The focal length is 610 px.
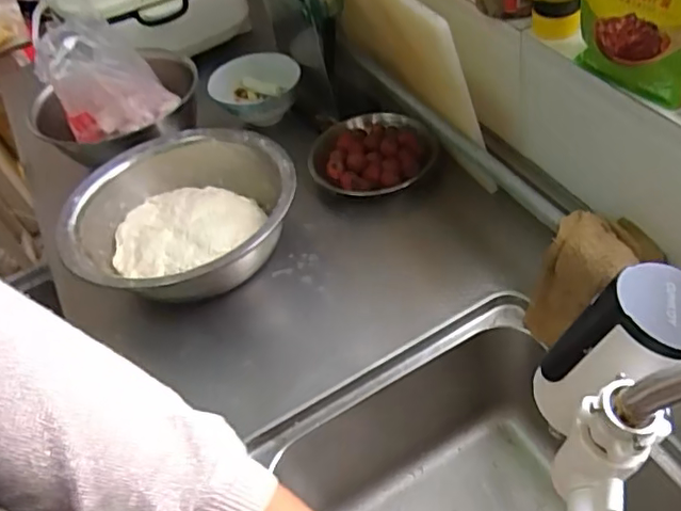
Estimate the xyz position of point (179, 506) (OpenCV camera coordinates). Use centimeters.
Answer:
(-8.2, 13.2, 33.7)

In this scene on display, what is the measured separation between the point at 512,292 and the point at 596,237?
169 millimetres

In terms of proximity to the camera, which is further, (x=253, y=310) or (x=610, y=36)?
(x=253, y=310)

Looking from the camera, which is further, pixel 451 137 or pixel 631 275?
pixel 451 137

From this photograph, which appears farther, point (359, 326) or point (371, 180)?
point (371, 180)

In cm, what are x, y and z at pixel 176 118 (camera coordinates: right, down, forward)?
(-27.9, -23.9, 115.8)

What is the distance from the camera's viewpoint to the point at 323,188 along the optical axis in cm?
101.5

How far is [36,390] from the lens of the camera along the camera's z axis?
286mm

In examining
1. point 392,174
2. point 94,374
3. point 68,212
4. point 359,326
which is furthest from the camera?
point 392,174

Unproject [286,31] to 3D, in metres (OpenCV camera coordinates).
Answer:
(-0.109, -0.489, 1.406)

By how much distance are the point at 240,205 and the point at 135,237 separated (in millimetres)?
151

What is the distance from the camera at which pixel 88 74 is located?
1105 mm

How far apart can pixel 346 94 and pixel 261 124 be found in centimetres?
21.2

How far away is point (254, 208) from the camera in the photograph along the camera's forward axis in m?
0.970

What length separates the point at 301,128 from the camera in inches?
47.67

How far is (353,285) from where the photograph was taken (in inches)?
34.13

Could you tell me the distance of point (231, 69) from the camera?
50.89 inches

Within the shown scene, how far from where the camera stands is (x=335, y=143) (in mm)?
1117

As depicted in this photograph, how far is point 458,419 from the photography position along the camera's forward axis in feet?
2.809

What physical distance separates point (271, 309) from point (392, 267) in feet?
0.587

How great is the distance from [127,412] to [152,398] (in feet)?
0.063

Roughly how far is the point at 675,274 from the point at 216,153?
80.2cm

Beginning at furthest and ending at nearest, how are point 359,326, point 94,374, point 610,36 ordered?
point 359,326 > point 610,36 > point 94,374
